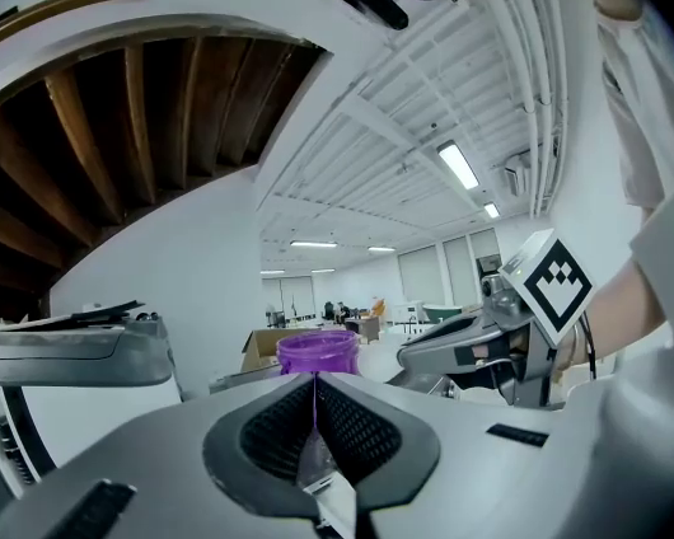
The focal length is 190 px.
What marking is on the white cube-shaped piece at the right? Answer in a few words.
A black-and-white, pixelated square marker
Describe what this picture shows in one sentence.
A wide-angle view from a gripper shows its dark textured jaws in front of a purple container, with a person's arm and a second device at the right, in a large white room with ceiling lights.
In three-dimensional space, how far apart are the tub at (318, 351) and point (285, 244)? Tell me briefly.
approx 4.11 m
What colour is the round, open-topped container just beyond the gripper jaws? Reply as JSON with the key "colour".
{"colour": "purple"}
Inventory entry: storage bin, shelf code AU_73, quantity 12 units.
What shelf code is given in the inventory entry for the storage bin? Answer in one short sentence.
The shelf code is AU_73.
